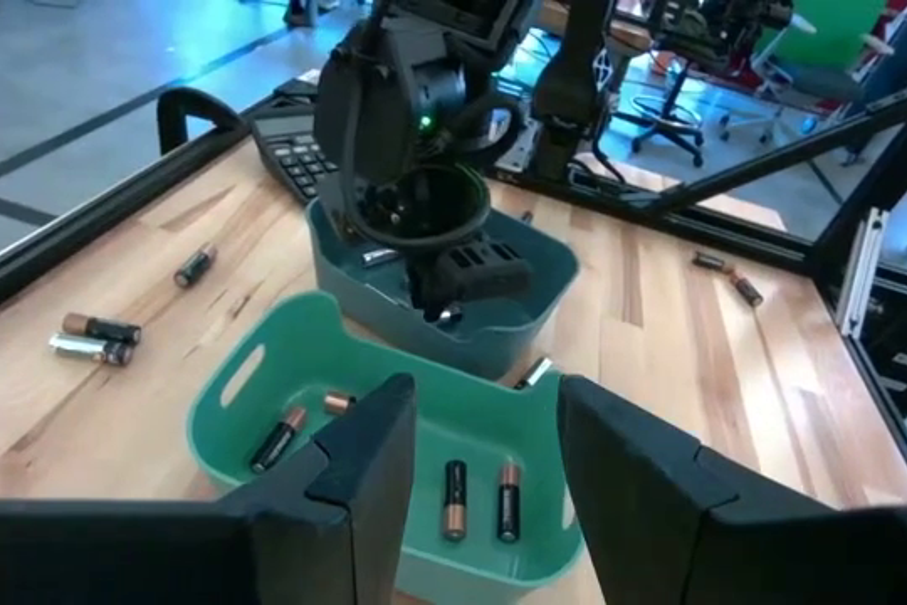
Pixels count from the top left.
**Along the approach direction, how far must the gripper still advance to reach the battery seen at (106, 352) in centimetres? No need to be exact.**
~23 cm

**Quick one: lateral offset from the jaws to the battery seen at (106, 352) in centimetres? No need to be exact.**
left: 24 cm

